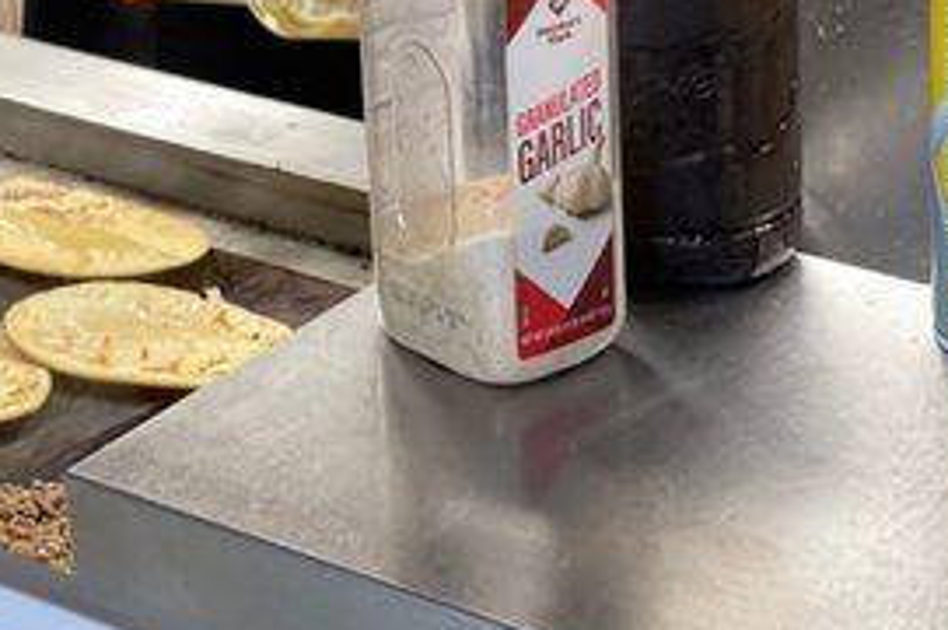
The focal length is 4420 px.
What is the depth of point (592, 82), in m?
1.656
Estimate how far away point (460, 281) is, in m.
1.662
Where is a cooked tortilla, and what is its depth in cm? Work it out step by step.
Location: (138, 334)
Endpoints: (8, 327), (285, 337)
Size in pixels = √((285 − 8)² + (337 − 327)²) = 277 px
Real size ≈ 13.3 cm
Depth = focal length × real size ÷ size in pixels = 4420 × 13.3 ÷ 277 = 212.2 cm
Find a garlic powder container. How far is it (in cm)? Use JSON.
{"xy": [491, 89], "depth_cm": 163.5}
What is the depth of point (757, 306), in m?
1.704
